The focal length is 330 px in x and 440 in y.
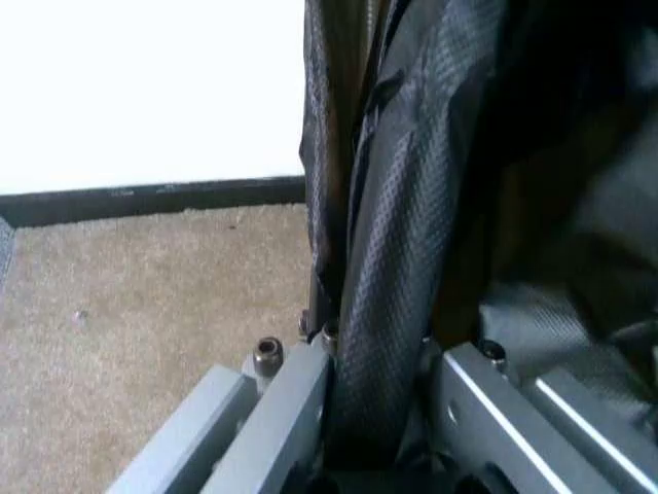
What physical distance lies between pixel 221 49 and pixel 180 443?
0.38 metres

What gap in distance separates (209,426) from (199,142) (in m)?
0.46

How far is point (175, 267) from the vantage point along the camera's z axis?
21.05 inches

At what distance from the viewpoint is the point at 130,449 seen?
17.23 inches

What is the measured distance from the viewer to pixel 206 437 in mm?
69

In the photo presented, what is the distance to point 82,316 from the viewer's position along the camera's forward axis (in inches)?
19.41

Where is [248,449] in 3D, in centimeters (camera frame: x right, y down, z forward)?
(-1.5, 2.9, 6.3)

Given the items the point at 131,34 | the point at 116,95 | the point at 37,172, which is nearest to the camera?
the point at 131,34

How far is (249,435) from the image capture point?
2.59 inches

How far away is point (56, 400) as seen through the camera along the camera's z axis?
1.476 ft

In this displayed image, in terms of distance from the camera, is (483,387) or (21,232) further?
(21,232)

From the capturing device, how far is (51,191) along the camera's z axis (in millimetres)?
497

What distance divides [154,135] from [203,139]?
0.206ft

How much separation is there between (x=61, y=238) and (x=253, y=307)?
0.32m

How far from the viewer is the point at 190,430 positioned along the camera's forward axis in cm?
6.8

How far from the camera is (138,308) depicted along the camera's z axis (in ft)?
1.66

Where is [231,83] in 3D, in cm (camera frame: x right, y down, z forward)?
(-11.7, -15.3, 41.4)

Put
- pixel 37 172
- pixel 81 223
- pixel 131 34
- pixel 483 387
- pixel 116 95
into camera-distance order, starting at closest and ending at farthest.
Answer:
1. pixel 483 387
2. pixel 131 34
3. pixel 116 95
4. pixel 37 172
5. pixel 81 223

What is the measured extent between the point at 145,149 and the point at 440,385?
49.7 cm

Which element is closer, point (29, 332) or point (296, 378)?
point (296, 378)

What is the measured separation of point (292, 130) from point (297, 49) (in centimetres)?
10.3

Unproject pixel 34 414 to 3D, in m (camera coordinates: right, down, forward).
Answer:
(-0.388, 0.167, 0.441)
